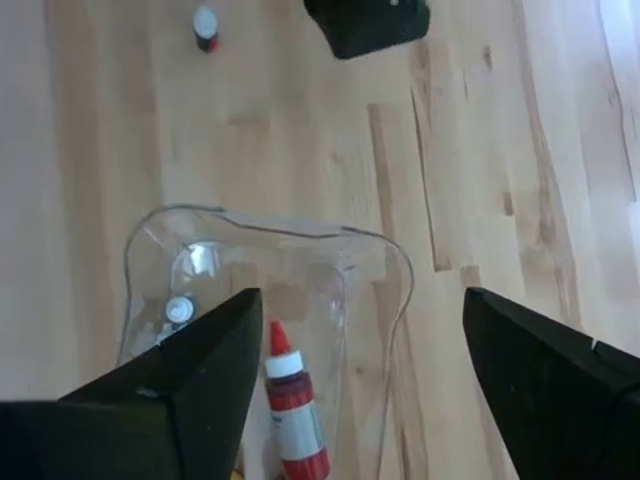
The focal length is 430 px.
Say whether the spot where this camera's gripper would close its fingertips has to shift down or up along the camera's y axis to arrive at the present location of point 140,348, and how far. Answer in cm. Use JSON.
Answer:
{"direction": "down", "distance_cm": 6.4}

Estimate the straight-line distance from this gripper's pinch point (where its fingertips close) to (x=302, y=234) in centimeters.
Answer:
25.6

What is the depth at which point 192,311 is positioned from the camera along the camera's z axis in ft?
1.03

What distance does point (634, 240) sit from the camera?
42.4 centimetres

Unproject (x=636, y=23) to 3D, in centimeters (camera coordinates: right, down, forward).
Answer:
(33.9, -23.2, 44.8)

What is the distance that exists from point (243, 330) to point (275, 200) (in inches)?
11.01

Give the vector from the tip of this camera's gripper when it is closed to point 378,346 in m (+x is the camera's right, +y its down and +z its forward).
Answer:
(0.035, 0.072, 0.258)

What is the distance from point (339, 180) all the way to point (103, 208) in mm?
188

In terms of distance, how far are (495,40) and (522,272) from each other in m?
0.23

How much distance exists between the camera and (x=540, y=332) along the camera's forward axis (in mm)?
81

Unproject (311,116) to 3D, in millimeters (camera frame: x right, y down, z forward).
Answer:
(-7, -106, 372)

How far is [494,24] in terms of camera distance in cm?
41.5

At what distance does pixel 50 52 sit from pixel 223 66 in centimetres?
13.0

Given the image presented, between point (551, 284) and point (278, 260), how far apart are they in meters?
0.26

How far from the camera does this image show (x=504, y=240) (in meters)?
0.40

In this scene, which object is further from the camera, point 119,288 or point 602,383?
point 119,288

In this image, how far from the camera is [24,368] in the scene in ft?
1.04

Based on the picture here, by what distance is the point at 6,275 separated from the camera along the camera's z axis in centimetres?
31.9

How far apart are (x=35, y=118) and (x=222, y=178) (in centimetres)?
14.4

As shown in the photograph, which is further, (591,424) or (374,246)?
(374,246)

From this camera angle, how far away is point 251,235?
355mm

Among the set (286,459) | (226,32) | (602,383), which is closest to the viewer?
(602,383)

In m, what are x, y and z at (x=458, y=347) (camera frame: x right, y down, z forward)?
(0.122, 0.095, 0.380)

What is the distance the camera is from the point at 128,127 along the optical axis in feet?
1.13

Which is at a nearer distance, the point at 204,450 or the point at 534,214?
the point at 204,450

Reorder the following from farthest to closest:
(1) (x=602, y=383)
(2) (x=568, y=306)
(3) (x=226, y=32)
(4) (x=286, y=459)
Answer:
(2) (x=568, y=306)
(3) (x=226, y=32)
(4) (x=286, y=459)
(1) (x=602, y=383)

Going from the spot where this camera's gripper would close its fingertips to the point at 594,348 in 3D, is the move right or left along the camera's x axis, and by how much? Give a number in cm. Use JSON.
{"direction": "right", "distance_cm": 3.4}
